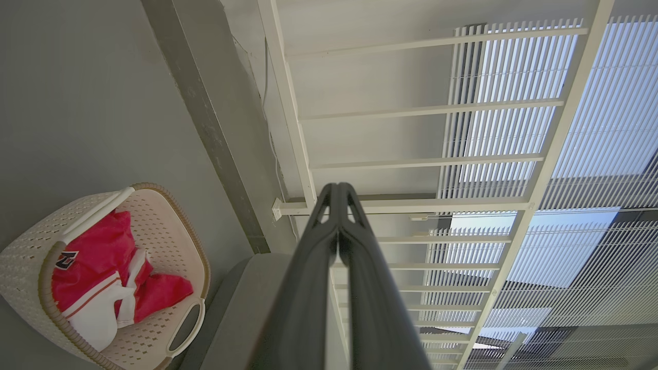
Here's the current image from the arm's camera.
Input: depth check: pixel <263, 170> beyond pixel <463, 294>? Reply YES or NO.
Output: NO
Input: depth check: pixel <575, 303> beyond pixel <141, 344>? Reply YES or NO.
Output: YES
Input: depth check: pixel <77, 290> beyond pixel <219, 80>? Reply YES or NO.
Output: NO
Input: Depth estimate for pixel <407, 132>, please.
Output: 108.0 cm
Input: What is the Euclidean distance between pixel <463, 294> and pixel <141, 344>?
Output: 136.6 cm
